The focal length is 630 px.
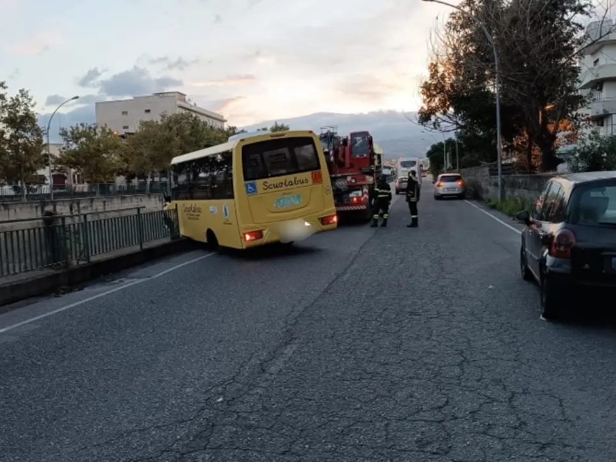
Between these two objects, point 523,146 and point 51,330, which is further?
point 523,146

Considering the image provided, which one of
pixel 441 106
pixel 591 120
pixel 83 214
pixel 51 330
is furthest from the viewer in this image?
pixel 591 120

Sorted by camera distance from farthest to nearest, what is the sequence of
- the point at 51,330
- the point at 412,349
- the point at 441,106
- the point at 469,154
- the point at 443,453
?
the point at 469,154
the point at 441,106
the point at 51,330
the point at 412,349
the point at 443,453

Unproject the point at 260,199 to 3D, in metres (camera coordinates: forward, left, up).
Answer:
(13.50, 1.01, 0.67)

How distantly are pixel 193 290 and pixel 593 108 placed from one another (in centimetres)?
5553

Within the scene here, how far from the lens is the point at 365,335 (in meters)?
6.67

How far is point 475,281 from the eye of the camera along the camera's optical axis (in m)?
9.80

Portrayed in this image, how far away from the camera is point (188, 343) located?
21.7 ft

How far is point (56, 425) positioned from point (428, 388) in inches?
110

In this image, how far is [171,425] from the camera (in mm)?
4378

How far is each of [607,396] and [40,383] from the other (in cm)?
465

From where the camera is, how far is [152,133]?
69.8 meters

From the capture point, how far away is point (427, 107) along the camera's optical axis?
135ft

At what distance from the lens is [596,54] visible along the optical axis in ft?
194

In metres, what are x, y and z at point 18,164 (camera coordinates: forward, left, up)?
(48.70, 22.53, 5.18)

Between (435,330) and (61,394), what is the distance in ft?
12.4

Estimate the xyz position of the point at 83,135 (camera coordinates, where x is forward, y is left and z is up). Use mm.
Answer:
(62488, 22460, 9578)

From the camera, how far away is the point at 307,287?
32.0ft

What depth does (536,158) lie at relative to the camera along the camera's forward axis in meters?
50.4

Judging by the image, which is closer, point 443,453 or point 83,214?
point 443,453

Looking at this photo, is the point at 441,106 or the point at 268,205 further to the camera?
the point at 441,106

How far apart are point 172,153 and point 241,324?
2552 inches

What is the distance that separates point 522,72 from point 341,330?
89.4ft
